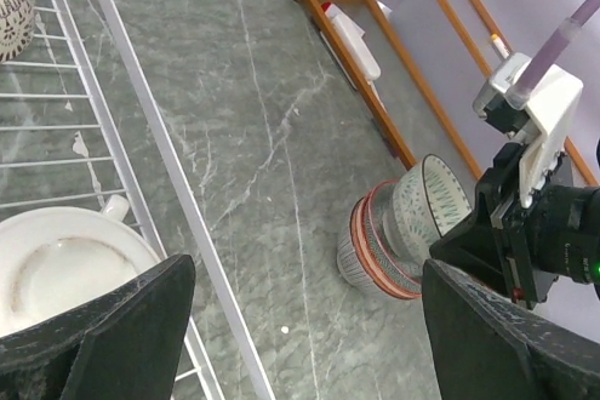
Right or left: which way to slide the gripper toward the bowl @ [416, 206]?
Right!
How far does the hand have to reach forward to get level with the bowl @ [416, 206]? Roughly is fine.
17cm or so.
Is the tool tip left of the rack @ [39, 106]?
No.
